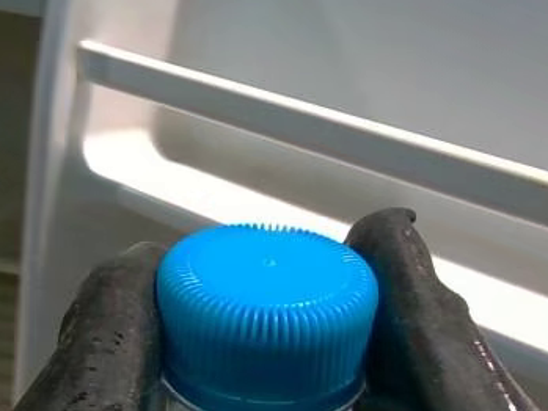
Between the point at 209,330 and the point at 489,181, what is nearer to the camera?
the point at 209,330

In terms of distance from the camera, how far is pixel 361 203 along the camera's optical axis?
23.6 centimetres

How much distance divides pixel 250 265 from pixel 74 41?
0.633ft

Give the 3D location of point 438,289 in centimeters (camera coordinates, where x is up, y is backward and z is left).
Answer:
(-1.0, -8.0, -2.0)

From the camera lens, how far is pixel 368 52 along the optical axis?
0.266m

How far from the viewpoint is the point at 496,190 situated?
194mm

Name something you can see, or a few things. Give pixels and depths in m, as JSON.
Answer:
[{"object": "blue cap", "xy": [264, 312], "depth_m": 0.071}]

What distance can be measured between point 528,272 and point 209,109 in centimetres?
12.4

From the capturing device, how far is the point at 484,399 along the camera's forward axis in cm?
6.2

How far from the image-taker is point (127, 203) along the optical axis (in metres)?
0.262

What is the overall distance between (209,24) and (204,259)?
22.3 centimetres

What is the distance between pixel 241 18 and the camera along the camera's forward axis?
0.283 meters

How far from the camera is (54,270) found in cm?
27.3

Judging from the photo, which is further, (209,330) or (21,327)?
(21,327)

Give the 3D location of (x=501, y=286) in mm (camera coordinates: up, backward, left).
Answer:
(-27, -211, -73)

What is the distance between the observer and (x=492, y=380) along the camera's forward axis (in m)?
0.064

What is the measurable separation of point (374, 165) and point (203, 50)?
0.379 feet

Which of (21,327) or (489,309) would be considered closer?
(489,309)
